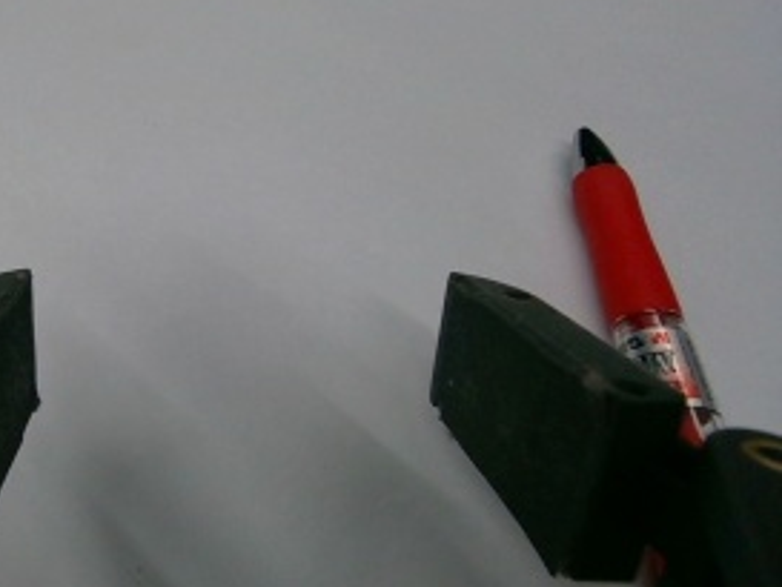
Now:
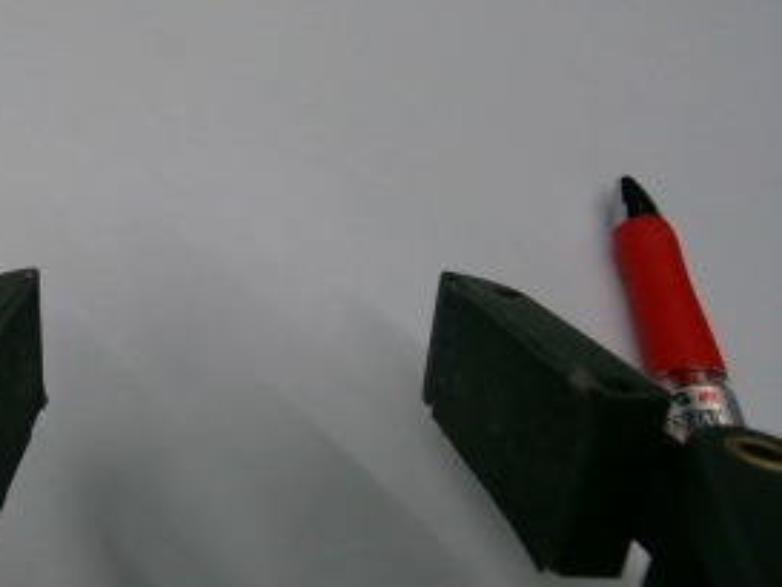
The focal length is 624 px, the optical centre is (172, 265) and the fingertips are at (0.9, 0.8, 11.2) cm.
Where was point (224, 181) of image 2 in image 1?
[195, 168]
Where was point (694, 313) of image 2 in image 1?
[651, 258]
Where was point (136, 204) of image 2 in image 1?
[108, 196]
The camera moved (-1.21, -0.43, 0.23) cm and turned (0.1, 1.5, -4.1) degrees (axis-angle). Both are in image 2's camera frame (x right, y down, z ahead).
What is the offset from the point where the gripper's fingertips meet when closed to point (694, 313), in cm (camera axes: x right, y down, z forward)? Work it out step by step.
Match in image 1: (651, 258)
Lens distortion: small
Corrected for the turn = (651, 258) rotated by (-0.1, -1.5, 4.1) degrees = (625, 292)
Shift in x = 625 - 694 = -69 px
Pixels from centre = 625 - 172 = 453 px
Depth = (focal length · move right - pixels from centre · move ahead) / shift = (624 · (-1.21) - 453 · 0.23) / (-69) = (-755.04 - 104.19) / (-69) = -859.23 / (-69) = 12.5 cm
Right of the camera = (x - centre x) · depth / focal length = (694 - 172) · 12.5 / 624 = 10.5 cm
Down from the camera = (y - centre y) · depth / focal length = (313 - 265) · 12.5 / 624 = 1.0 cm
Offset = (right, down, depth) - fingertips = (10.5, 1.0, 12.5) - (0.9, 0.8, 11.2) = (9.6, 0.2, 1.3) cm
Between the fingers? no
